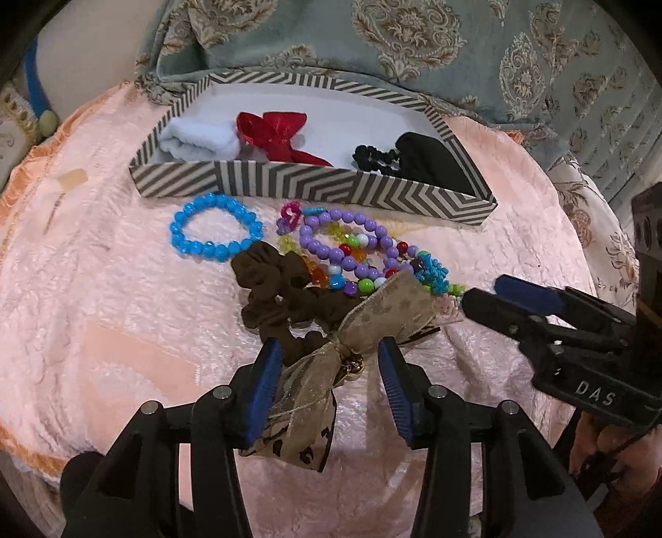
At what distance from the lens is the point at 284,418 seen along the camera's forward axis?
0.098 m

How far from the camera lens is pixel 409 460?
11.4 cm

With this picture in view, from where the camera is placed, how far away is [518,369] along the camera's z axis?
0.492 feet

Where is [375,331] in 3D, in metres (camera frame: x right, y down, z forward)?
(0.022, 0.027, 0.123)

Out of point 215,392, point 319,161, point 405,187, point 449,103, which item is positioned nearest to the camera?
point 215,392

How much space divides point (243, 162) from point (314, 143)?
111mm

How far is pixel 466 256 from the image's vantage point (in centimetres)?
20.2

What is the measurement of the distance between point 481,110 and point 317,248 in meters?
0.491

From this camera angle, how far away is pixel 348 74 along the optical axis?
0.311 m

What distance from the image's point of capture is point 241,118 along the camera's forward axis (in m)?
0.180

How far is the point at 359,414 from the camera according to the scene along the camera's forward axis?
0.407ft

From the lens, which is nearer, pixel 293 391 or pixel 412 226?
pixel 293 391

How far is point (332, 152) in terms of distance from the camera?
0.766ft

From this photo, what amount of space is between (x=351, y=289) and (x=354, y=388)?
0.186 ft

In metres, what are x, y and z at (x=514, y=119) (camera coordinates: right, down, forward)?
(0.427, -0.369, 0.390)

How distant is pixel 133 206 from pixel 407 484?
282 mm

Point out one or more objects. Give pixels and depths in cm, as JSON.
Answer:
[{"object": "striped box", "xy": [289, 187], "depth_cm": 17.9}, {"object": "tan bow", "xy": [352, 331], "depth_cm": 11.9}]

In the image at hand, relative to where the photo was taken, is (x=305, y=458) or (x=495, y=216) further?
(x=495, y=216)
